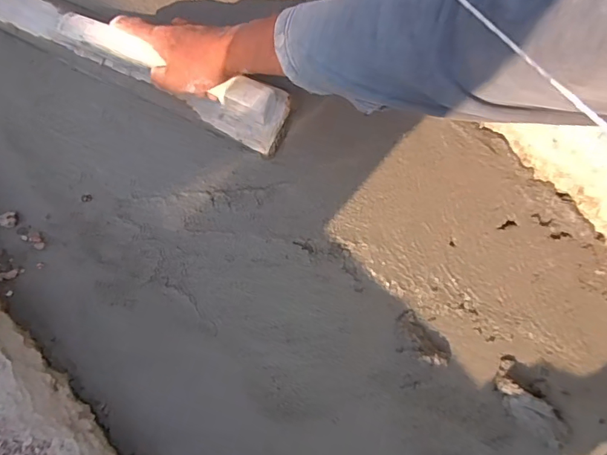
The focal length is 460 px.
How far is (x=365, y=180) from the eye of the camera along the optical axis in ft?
1.734

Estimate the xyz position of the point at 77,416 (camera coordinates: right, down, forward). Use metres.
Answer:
(-0.220, 0.183, 0.434)

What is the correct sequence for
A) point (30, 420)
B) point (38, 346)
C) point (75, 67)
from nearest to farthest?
point (30, 420) → point (38, 346) → point (75, 67)

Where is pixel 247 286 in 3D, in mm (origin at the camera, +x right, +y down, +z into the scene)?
(-63, 63, 500)

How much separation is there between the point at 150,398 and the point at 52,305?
143mm

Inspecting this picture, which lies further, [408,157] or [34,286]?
[408,157]

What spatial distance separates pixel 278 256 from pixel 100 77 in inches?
11.49

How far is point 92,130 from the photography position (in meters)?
0.502

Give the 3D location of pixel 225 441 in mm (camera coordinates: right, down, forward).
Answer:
(-81, 216, 473)

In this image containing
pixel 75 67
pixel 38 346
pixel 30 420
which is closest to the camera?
pixel 30 420

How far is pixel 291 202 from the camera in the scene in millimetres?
514

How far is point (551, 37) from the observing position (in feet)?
0.782

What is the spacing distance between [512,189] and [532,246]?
6.5cm

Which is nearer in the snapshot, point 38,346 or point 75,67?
point 38,346

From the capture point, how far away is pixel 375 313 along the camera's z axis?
0.510 m

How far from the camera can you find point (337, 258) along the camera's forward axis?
0.514 meters

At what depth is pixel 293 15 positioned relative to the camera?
0.382 metres

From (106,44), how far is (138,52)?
45 millimetres

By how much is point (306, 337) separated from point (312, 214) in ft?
0.435

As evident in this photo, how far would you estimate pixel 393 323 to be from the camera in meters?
0.509

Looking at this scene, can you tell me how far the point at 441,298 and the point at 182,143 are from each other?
13.04 inches

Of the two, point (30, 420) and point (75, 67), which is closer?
point (30, 420)

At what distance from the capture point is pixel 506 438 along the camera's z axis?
496 millimetres
